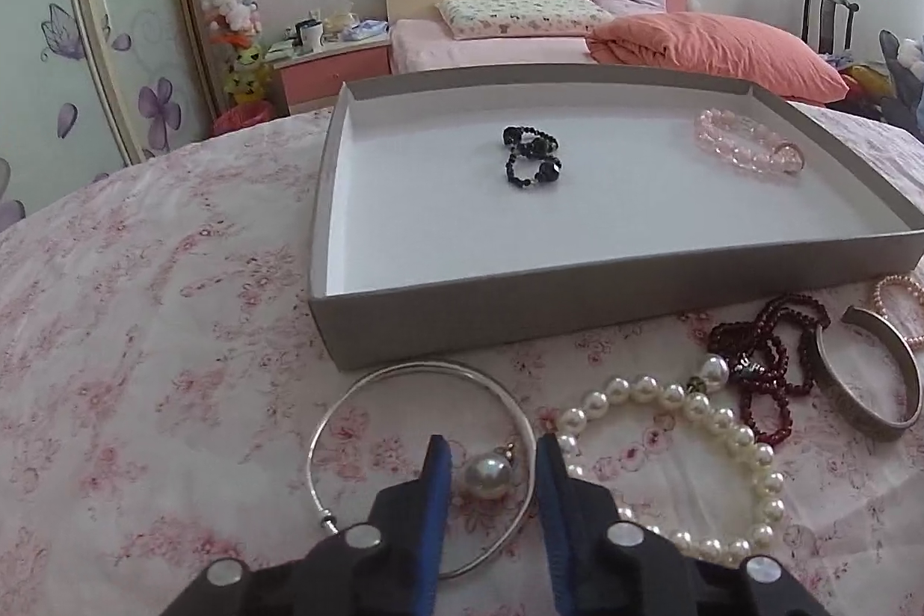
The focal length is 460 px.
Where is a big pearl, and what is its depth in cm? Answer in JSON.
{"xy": [489, 472], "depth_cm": 12.3}
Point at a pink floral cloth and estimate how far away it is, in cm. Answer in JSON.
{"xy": [119, 394], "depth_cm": 14.3}
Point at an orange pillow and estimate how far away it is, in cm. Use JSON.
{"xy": [730, 47], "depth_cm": 91.3}
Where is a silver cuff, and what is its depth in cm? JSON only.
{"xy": [854, 411], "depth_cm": 13.5}
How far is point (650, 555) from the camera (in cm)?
7.0
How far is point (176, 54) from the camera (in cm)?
125.3
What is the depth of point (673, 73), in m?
0.290
